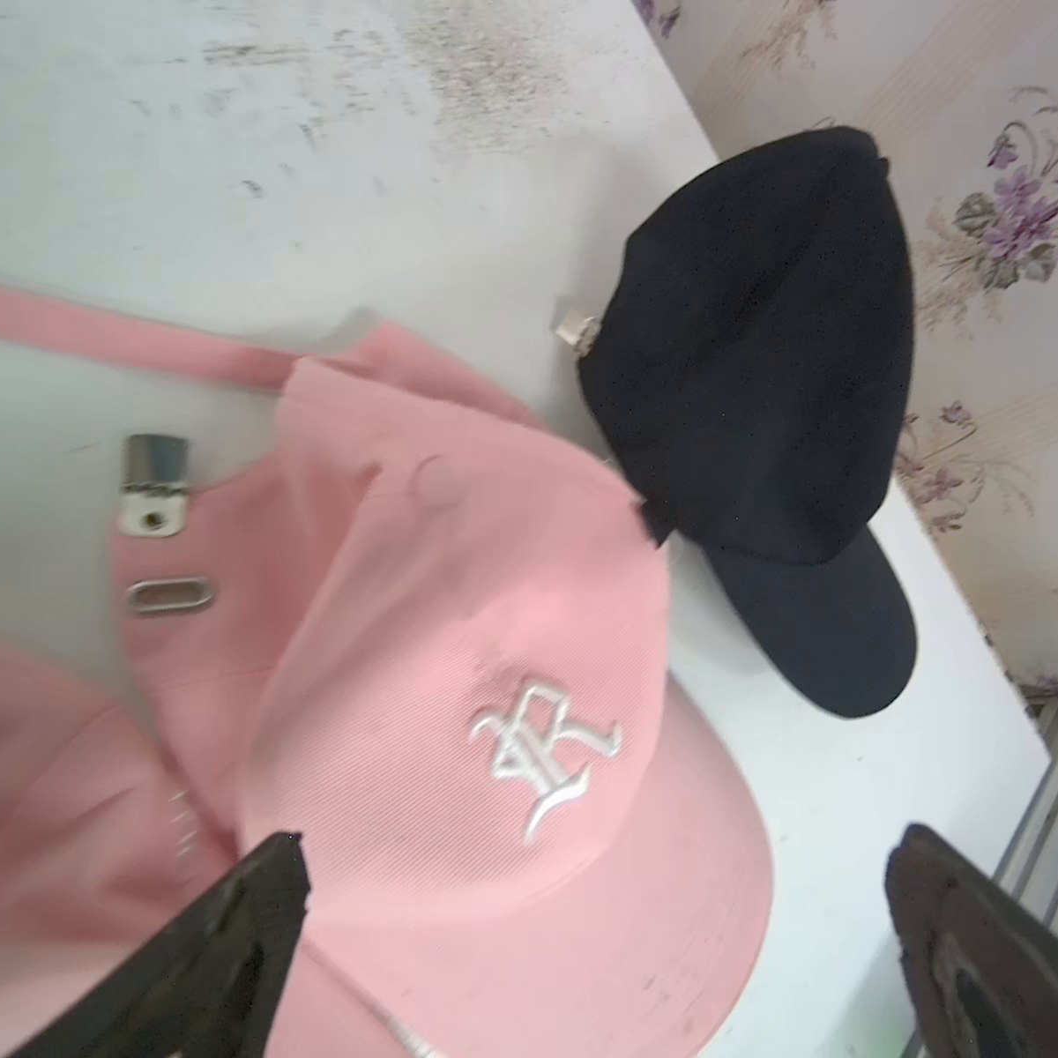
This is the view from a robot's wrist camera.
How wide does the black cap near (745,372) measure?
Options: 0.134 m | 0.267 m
0.134 m
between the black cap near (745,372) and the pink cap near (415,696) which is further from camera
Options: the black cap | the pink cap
the black cap
